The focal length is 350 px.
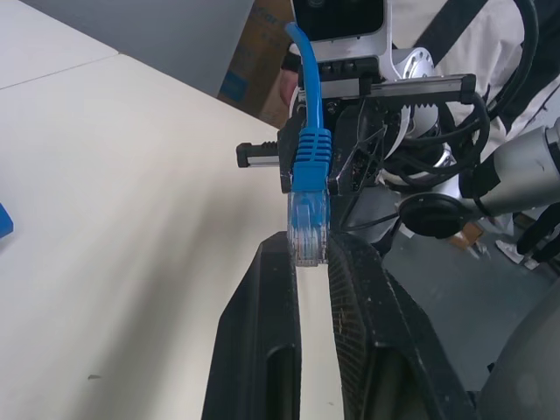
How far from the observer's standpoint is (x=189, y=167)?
0.413m

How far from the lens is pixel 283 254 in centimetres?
8.4

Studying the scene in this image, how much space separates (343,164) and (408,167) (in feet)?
0.624

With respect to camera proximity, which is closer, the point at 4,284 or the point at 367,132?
the point at 367,132

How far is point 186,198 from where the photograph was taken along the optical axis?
1.207ft

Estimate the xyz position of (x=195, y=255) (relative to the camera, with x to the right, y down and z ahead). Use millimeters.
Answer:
(-76, 40, 311)

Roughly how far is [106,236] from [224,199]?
143 millimetres

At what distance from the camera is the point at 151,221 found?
1.046 feet

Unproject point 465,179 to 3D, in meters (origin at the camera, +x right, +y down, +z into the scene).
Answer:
(0.165, -0.029, 0.306)

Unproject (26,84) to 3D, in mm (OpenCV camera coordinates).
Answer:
(-293, -148, 393)

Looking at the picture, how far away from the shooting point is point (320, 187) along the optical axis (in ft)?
0.333

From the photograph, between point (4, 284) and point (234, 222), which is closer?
point (4, 284)

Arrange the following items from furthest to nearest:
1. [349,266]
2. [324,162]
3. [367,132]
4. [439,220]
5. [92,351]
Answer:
[439,220], [92,351], [367,132], [324,162], [349,266]

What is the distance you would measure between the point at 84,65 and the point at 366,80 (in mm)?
496

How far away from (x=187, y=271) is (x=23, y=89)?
0.970ft

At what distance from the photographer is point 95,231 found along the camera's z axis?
281 millimetres

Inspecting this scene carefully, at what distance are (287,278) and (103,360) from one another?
19.3cm

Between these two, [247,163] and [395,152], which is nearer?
[247,163]

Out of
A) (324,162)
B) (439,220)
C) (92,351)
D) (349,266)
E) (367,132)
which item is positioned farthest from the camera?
(439,220)

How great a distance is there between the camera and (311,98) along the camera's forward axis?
0.382 ft

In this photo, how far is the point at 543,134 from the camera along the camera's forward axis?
0.274 metres

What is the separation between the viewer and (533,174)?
0.889ft

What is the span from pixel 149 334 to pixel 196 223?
13.2cm
